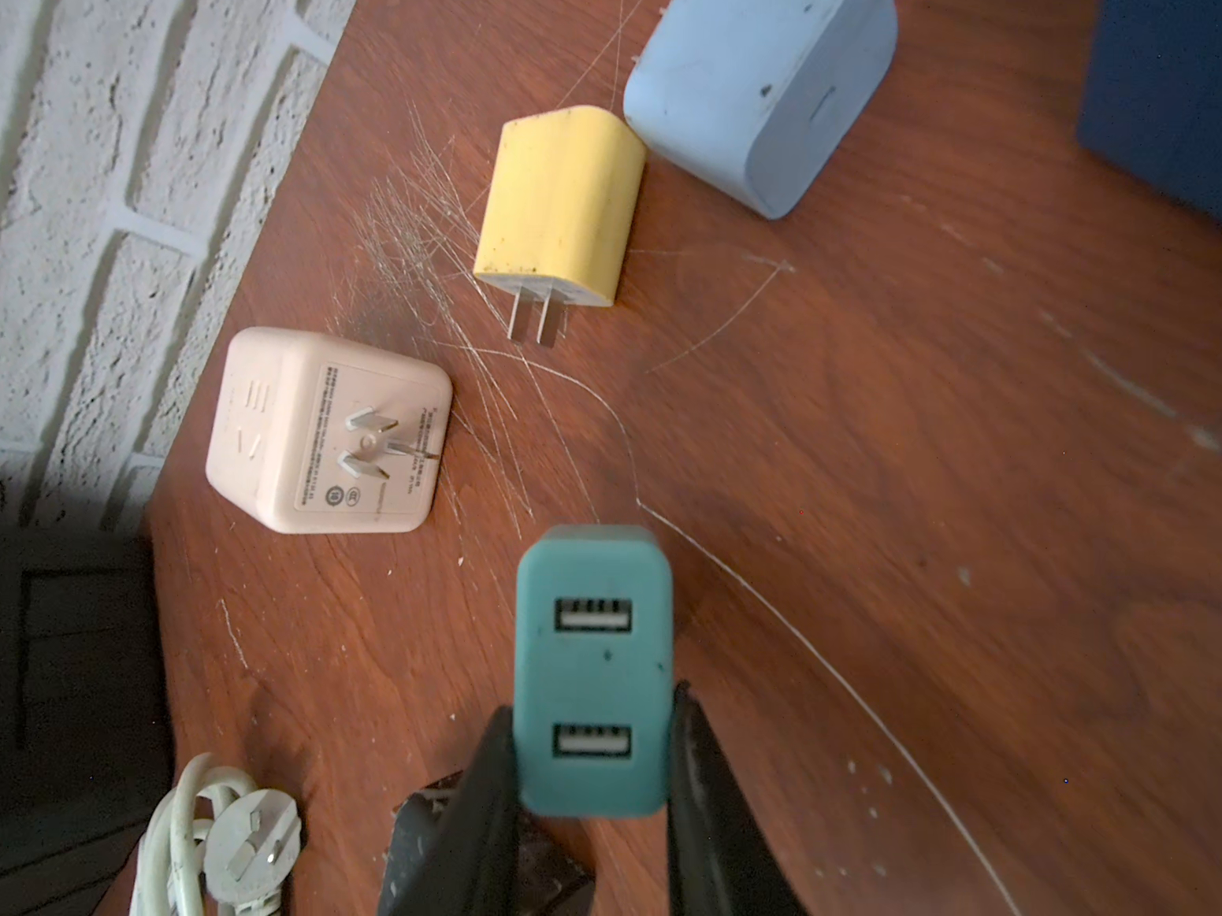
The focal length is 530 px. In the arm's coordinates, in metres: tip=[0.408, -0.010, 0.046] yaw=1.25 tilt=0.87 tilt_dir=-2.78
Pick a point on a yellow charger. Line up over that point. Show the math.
Yellow charger: pixel (559, 208)
Going straight down, the gripper lands at: (608, 738)
Offset right in the image ~ -0.025 m
Offset up in the image ~ 0.112 m
Image right, in the arm's axes = (cos(yaw), sin(yaw)) = (cos(1.25), sin(1.25)) = (0.315, 0.949)
Image up, in the arm's axes = (-sin(yaw), cos(yaw)) = (-0.949, 0.315)
Move = offset right * image right + offset up * image up = -0.025 * (0.315, 0.949) + 0.112 * (-0.949, 0.315) = (-0.114, 0.012) m
New position = tip + move = (0.408, -0.010) + (-0.114, 0.012) = (0.294, 0.002) m
Length of the move = sqrt((-0.114)**2 + 0.012**2) = 0.115 m
Lined up before the move (within 0.02 m)? 0.115 >= 0.02, so no
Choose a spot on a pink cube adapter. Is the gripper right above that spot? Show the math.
Pink cube adapter: pixel (328, 434)
Going straight down, the gripper lands at: (608, 738)
Offset right in the image ~ -0.098 m
Offset up in the image ~ 0.061 m
Image right, in the arm's axes = (cos(yaw), sin(yaw)) = (cos(1.25), sin(1.25)) = (0.315, 0.949)
Image up, in the arm's axes = (-sin(yaw), cos(yaw)) = (-0.949, 0.315)
Move = offset right * image right + offset up * image up = -0.098 * (0.315, 0.949) + 0.061 * (-0.949, 0.315) = (-0.089, -0.074) m
New position = tip + move = (0.408, -0.010) + (-0.089, -0.074) = (0.319, -0.084) m
Length of the move = sqrt((-0.089)**2 + (-0.074)**2) = 0.116 m
Lined up (within 0.02 m)? 0.116 >= 0.02, so no
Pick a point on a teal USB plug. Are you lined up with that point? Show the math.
Teal USB plug: pixel (590, 625)
Going straight down, the gripper lands at: (608, 738)
Offset right in the image ~ 0.008 m, after correcting for the viewing angle (in raw pixels, the point is left of the landing spot)
Offset up in the image ~ 0.021 m
Image right, in the arm's axes = (cos(yaw), sin(yaw)) = (cos(1.25), sin(1.25)) = (0.315, 0.949)
Image up, in the arm's axes = (-sin(yaw), cos(yaw)) = (-0.949, 0.315)
Move = offset right * image right + offset up * image up = 0.008 * (0.315, 0.949) + 0.021 * (-0.949, 0.315) = (-0.017, 0.014) m
New position = tip + move = (0.408, -0.010) + (-0.017, 0.014) = (0.391, 0.004) m
Length of the move = sqrt((-0.017)**2 + 0.014**2) = 0.022 m
Lined up (within 0.02 m)? 0.022 >= 0.02, so no
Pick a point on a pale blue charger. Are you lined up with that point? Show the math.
Pale blue charger: pixel (763, 78)
Going straight down, the gripper lands at: (608, 738)
Offset right in the image ~ 0.031 m
Offset up in the image ~ 0.117 m
Image right, in the arm's axes = (cos(yaw), sin(yaw)) = (cos(1.25), sin(1.25)) = (0.315, 0.949)
Image up, in the arm's axes = (-sin(yaw), cos(yaw)) = (-0.949, 0.315)
Move = offset right * image right + offset up * image up = 0.031 * (0.315, 0.949) + 0.117 * (-0.949, 0.315) = (-0.101, 0.066) m
New position = tip + move = (0.408, -0.010) + (-0.101, 0.066) = (0.307, 0.056) m
Length of the move = sqrt((-0.101)**2 + 0.066**2) = 0.121 m
Lined up (within 0.02 m)? 0.121 >= 0.02, so no
